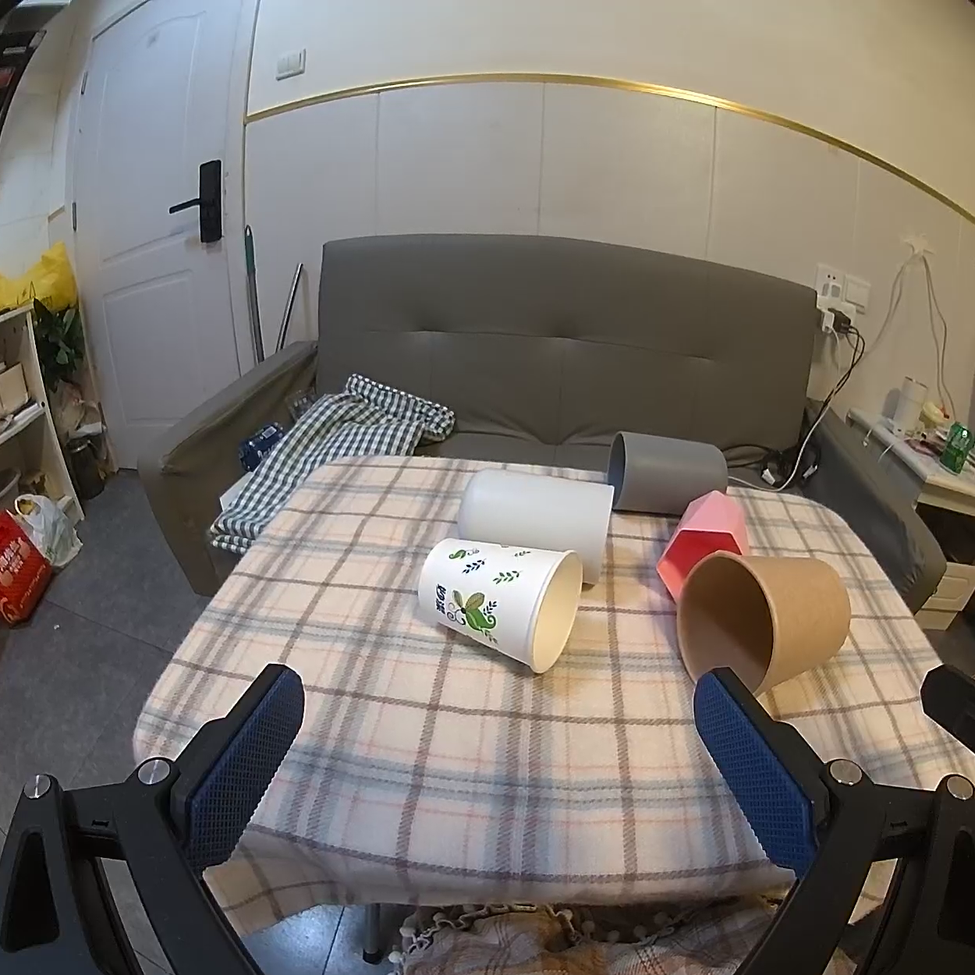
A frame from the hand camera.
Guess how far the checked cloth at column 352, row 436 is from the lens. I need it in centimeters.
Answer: Roughly 85.9 centimeters.
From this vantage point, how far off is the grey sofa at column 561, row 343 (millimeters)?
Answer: Roughly 942 millimeters.
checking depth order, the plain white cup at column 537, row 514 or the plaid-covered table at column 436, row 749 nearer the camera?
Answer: The plaid-covered table.
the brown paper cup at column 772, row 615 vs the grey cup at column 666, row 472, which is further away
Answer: The grey cup.
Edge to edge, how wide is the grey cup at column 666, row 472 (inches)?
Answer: Roughly 2.7 inches.
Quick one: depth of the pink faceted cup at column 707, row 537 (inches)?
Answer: Roughly 11.7 inches.
